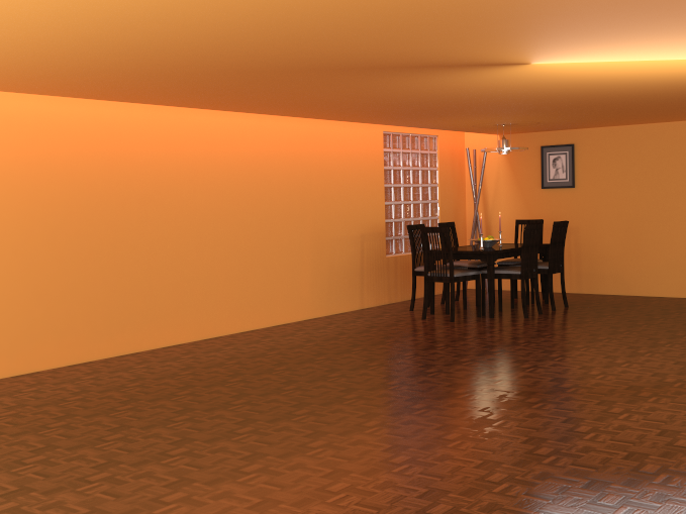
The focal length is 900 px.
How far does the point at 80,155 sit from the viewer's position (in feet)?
19.4

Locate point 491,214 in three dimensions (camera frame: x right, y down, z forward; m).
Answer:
(1.65, -0.47, 10.10)

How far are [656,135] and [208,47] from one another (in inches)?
250

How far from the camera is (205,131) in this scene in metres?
6.86

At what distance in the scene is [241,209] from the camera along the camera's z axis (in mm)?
7213

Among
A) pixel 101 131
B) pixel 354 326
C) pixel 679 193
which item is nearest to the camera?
pixel 101 131

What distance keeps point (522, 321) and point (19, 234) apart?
410 centimetres

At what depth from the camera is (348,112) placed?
6.86m

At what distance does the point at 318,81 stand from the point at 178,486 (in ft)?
8.39

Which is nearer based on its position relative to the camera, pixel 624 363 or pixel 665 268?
pixel 624 363

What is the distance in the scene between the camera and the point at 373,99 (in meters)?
6.03

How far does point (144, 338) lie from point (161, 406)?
6.08ft

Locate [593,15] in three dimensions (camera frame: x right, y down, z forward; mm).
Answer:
(948, -917, 3458)

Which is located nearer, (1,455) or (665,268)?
(1,455)

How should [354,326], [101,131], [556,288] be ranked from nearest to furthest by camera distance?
[101,131], [354,326], [556,288]

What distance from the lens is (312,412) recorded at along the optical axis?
14.5 ft

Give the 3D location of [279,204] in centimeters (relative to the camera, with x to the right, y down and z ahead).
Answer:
(-54, -45, 760)

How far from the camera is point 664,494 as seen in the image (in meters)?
3.16

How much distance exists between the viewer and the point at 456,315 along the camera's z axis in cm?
799

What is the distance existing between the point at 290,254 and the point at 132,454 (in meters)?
4.12

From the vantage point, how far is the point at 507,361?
18.8 feet

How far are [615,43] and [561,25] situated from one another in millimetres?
620

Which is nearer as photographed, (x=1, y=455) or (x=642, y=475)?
(x=642, y=475)
